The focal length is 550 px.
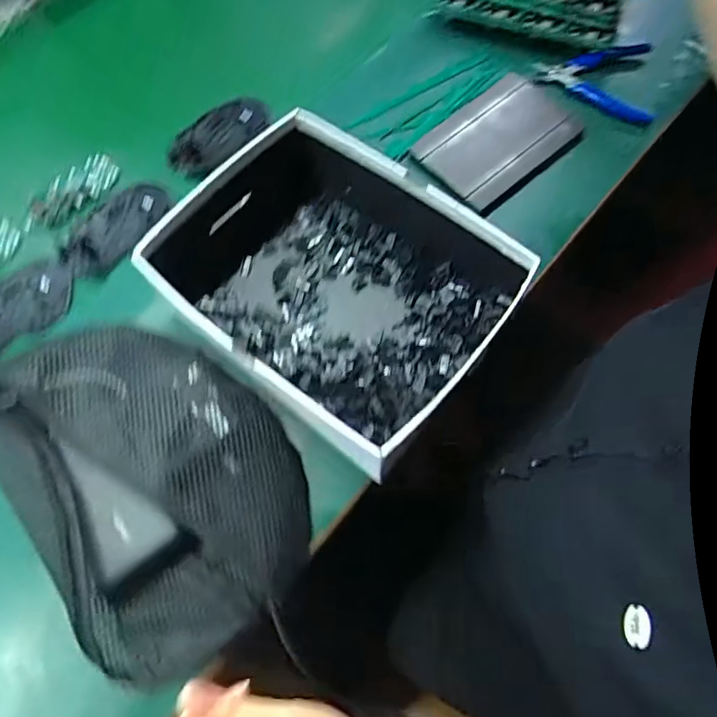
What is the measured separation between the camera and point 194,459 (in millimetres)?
402

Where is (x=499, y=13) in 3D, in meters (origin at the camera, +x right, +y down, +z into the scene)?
(0.158, -0.388, 0.619)

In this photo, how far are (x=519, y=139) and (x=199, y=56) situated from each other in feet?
2.851

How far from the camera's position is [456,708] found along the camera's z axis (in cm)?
54.5

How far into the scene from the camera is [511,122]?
556 millimetres

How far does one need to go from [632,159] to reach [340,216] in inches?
11.88

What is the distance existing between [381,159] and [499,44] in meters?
0.301

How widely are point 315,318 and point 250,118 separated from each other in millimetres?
256

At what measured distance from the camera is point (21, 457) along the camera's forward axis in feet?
1.289

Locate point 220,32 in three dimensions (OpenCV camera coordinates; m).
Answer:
(-0.265, -0.623, 1.053)

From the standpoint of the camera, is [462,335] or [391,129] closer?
[462,335]

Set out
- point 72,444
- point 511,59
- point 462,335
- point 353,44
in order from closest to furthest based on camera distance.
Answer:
point 72,444 < point 462,335 < point 511,59 < point 353,44

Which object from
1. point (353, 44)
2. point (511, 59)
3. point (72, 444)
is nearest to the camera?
point (72, 444)

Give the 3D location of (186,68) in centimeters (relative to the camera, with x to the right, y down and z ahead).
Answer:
(-37.1, -62.6, 118.8)

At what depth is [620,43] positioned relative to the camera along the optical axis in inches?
23.48

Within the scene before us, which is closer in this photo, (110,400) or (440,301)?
(110,400)

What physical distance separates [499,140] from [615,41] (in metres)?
0.193

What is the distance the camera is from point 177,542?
1.287ft

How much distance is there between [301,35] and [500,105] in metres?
0.684

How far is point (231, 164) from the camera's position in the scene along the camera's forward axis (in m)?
0.445

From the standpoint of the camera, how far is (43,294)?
1.634 feet

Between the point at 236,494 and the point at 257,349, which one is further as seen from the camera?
the point at 257,349

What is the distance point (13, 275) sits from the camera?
1.655ft
